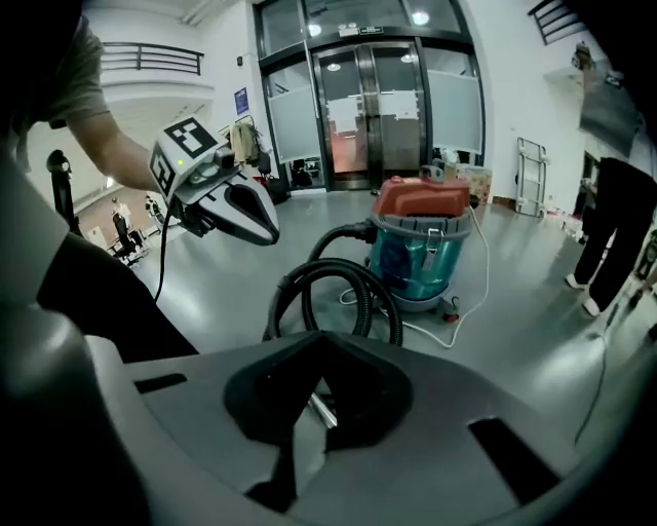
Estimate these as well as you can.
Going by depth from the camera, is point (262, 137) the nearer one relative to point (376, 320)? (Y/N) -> N.
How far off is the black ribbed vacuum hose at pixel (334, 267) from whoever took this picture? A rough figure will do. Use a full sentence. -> The distance from the camera to the black ribbed vacuum hose at pixel (334, 267) is 49cm.
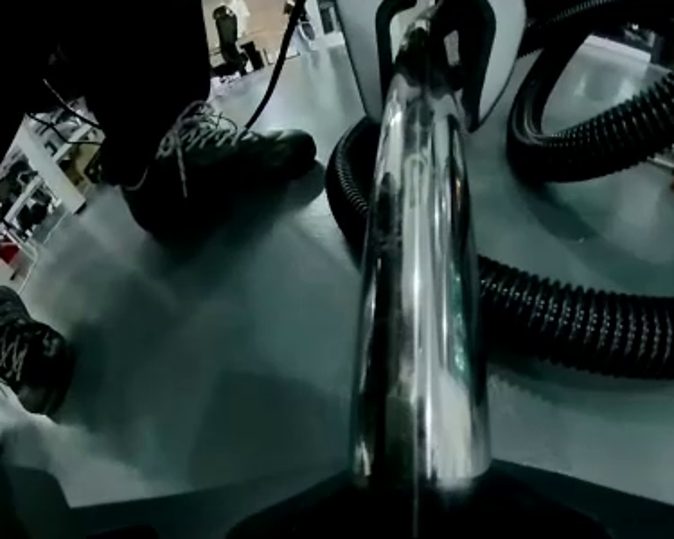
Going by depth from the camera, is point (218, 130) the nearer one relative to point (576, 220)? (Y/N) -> N.
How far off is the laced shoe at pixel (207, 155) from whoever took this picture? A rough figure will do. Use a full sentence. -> The distance from the camera to the laced shoe at pixel (207, 155) is 30cm.
